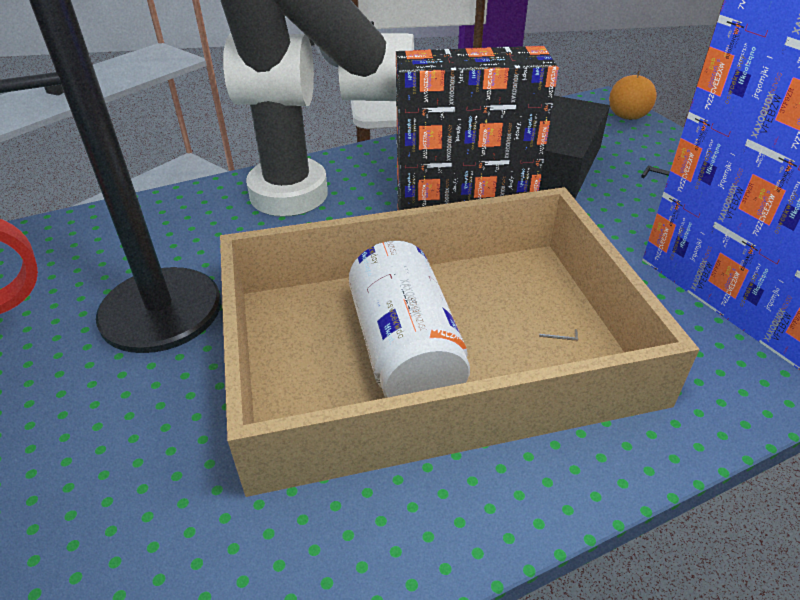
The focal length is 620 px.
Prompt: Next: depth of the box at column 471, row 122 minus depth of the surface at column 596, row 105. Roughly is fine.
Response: -228 millimeters.

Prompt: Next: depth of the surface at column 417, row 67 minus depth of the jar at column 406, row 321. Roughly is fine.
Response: 98 millimeters.

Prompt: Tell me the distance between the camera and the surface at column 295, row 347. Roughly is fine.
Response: 616 millimeters.

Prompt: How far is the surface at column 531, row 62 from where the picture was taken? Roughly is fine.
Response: 629 millimeters.

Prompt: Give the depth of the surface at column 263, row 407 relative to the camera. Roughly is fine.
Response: 560 millimeters.

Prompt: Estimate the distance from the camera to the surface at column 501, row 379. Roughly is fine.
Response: 488 millimeters.

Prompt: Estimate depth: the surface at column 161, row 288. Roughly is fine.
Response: 630 millimeters.

